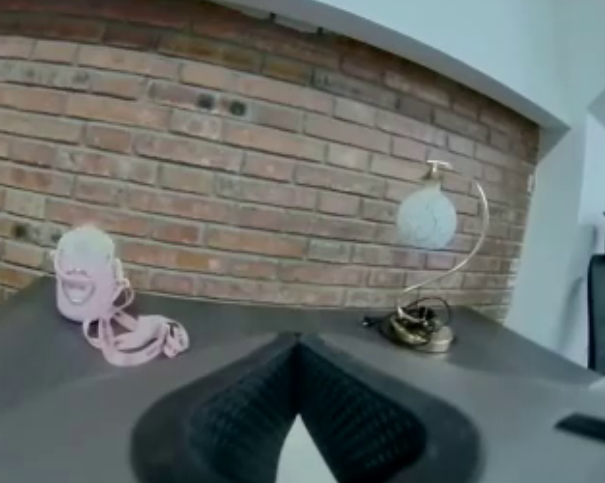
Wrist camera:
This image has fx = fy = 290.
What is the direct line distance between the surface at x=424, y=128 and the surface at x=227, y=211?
56.7 centimetres
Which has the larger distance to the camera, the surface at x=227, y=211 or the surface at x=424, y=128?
the surface at x=424, y=128
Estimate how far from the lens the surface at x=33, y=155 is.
48.1 centimetres
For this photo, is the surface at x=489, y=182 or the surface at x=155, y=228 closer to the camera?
the surface at x=155, y=228
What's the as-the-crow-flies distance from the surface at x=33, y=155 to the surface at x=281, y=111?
56.9 centimetres
